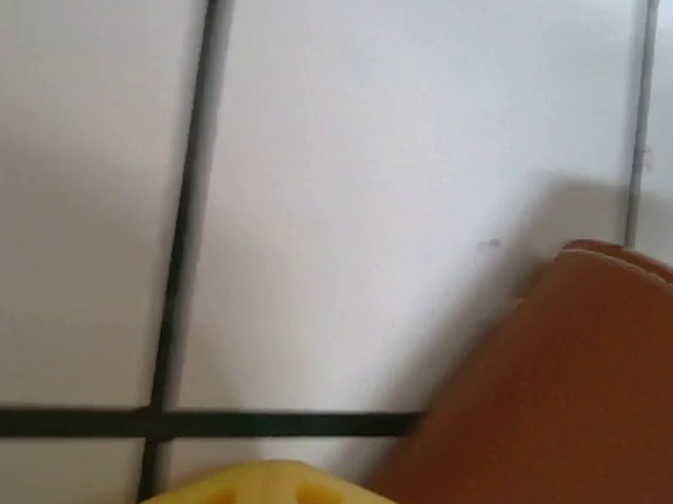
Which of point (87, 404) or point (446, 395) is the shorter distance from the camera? point (87, 404)
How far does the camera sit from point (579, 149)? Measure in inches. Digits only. 5.4
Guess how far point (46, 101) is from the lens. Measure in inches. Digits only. 2.9
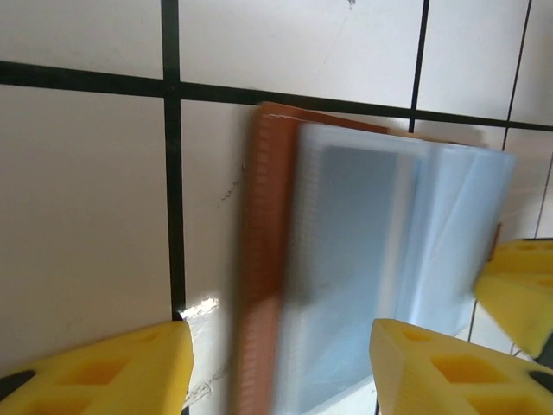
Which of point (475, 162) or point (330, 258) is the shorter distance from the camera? point (330, 258)
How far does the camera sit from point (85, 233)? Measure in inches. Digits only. 2.9
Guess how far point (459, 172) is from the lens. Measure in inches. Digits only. 5.7
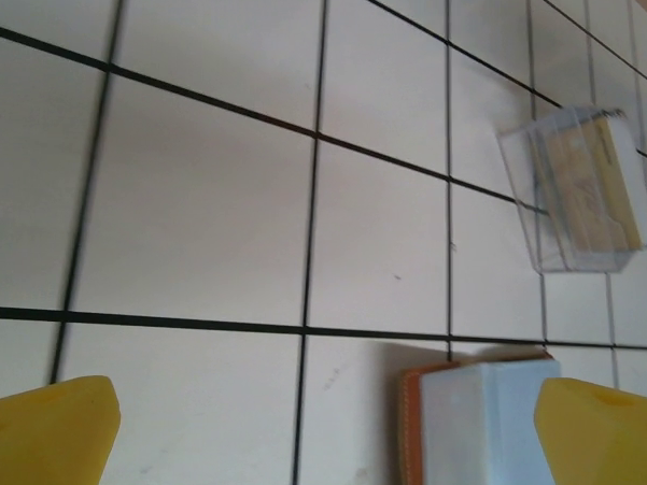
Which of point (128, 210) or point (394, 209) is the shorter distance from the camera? point (128, 210)
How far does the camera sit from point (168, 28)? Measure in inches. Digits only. 7.4
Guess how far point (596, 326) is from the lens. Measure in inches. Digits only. 13.7
